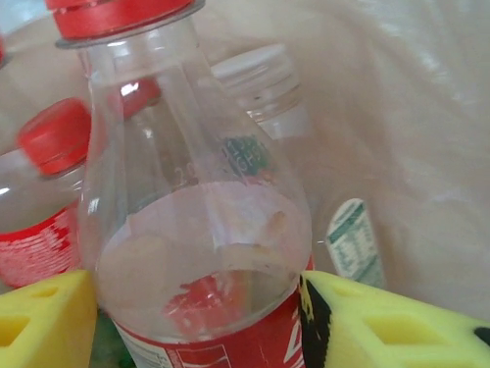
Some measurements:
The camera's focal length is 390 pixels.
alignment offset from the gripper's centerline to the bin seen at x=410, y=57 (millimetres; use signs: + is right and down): +66, -45
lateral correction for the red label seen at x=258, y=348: right
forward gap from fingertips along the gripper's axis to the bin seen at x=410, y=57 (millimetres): 50
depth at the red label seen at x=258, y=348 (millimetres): 84
